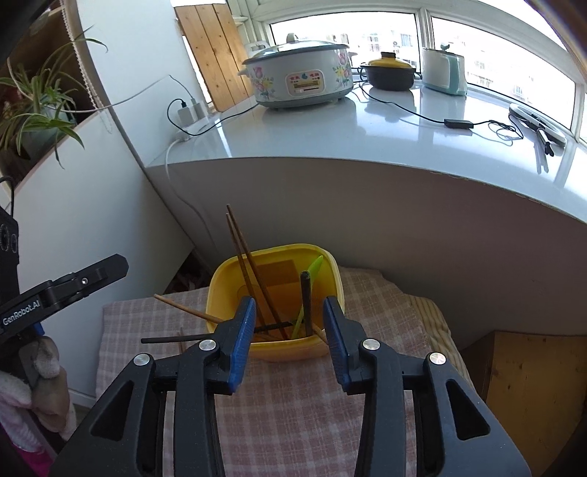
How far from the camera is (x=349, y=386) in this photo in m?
0.064

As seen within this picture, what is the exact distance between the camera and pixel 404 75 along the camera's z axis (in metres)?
0.443

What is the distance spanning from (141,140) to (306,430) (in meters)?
0.671

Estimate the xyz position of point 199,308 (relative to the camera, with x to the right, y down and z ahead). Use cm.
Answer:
(-16.6, 12.1, 38.5)

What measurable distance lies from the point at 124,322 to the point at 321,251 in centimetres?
46.6

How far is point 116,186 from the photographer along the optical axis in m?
0.412

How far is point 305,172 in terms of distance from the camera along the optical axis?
0.312 m

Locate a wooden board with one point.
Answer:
(528, 385)

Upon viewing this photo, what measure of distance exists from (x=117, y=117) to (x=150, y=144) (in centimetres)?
12.4

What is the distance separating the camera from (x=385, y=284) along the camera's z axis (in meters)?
0.355

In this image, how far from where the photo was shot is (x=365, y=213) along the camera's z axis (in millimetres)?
318

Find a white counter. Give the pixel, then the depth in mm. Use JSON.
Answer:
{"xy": [367, 132], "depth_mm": 317}

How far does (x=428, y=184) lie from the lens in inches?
9.42

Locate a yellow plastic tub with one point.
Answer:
(273, 293)

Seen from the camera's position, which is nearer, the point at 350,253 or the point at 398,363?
the point at 398,363

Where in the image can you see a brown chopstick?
(183, 308)

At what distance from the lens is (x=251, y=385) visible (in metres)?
0.282

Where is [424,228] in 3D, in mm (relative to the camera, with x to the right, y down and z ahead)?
(197, -22, 286)

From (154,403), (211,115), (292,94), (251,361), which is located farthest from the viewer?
(211,115)

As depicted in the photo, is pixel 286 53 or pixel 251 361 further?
pixel 286 53

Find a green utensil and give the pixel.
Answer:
(315, 267)

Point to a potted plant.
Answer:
[32, 106]

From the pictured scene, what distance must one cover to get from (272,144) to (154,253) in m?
0.453
